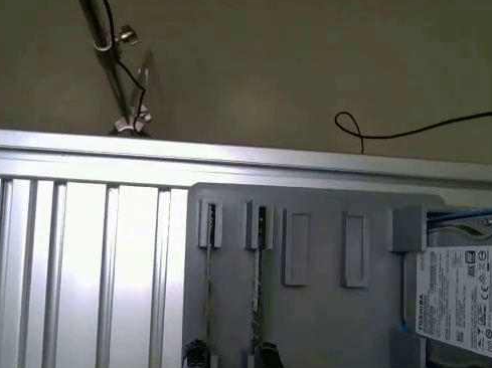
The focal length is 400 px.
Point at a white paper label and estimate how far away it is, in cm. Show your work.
Position in the image: (458, 303)
Opposite edges: (458, 247), (458, 346)
Size in the image = 346 - 247 = 99 px
True size ≈ 6.0 cm
Depth = focal length × true size / size in the image = 400 × 6.0 / 99 = 24.2 cm
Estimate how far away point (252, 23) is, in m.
1.200
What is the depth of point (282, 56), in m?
1.200
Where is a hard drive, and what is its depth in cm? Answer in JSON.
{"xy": [461, 283], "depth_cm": 24.0}
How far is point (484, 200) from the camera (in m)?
0.326
